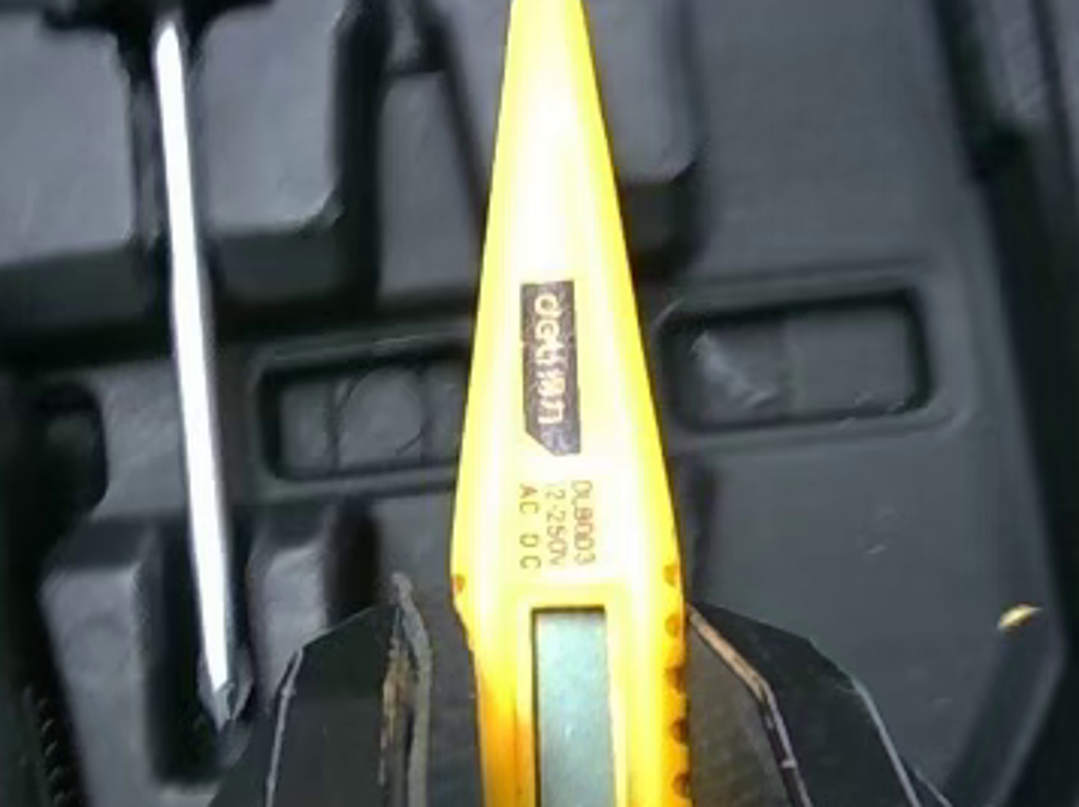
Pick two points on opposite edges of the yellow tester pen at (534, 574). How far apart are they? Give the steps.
True size ≈ 1.8 cm
Edge pixels: (455, 580), (678, 565)
Size in the image = √((678 - 455)² + (580 - 565)²) = 224 px
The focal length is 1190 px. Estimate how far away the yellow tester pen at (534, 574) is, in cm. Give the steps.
Distance = focal length × true size / size in the image = 1190 × 1.8 / 224 = 9.6 cm
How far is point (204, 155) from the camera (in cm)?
11.3
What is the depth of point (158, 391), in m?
0.12
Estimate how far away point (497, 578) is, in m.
0.09
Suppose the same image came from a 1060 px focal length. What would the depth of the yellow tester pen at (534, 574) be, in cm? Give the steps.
Distance = focal length × true size / size in the image = 1060 × 1.8 / 224 = 8.5 cm
